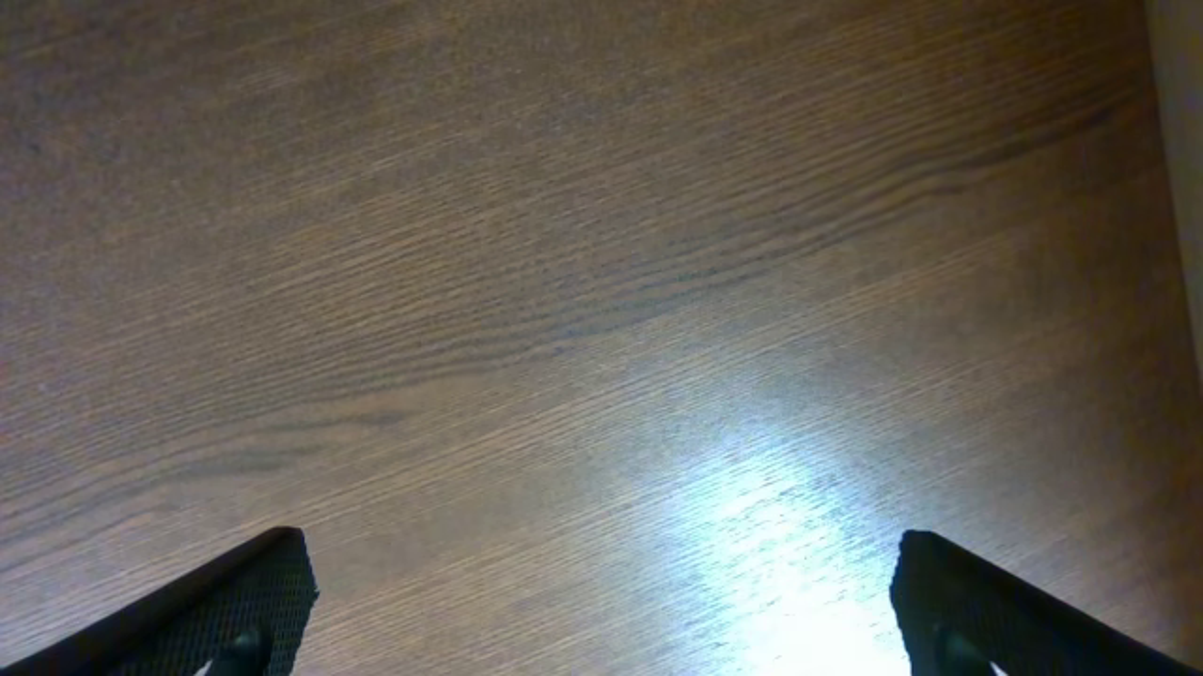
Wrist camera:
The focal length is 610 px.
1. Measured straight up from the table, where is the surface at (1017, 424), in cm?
0
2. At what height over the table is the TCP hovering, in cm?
16
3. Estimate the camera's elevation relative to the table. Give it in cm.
25
